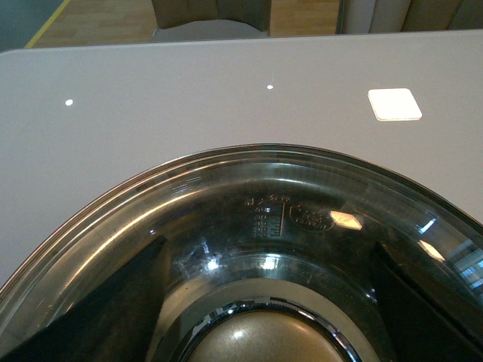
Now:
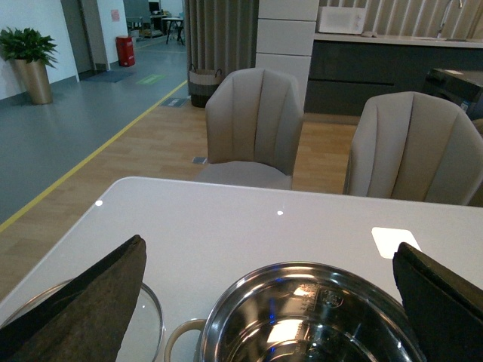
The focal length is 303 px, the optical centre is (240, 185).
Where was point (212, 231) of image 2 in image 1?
[130, 116]
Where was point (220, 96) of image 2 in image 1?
out of view
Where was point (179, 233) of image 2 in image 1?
[78, 126]
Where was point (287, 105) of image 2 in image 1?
out of view
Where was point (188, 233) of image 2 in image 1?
[92, 124]
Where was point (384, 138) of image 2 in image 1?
out of view
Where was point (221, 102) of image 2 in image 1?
out of view
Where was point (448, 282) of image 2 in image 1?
on the gripper
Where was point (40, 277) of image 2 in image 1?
out of view
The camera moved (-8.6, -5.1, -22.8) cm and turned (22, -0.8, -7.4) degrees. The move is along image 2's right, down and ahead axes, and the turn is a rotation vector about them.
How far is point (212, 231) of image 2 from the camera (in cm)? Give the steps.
Match in image 1: (130, 116)
Lens distortion: small
Without the rotation = (130, 116) rotated by (-22, 0.8, 7.4) degrees = (139, 221)
Parallax in x = 139 − 212 = -73 px
Pixels from centre = 139 − 240 = -101 px
Depth = (focal length × move right − pixels from centre × move ahead) ÷ parallax = (303 × (-8.6) − (-101) × (-22.8)) ÷ (-73) = (-2605.8 − 2302.8) ÷ (-73) = -4908.6 ÷ (-73) = 67.2 cm
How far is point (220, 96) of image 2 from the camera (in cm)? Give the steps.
Match in image 1: out of view, so can't triangulate
Depth by eye ≈ 146.1 cm
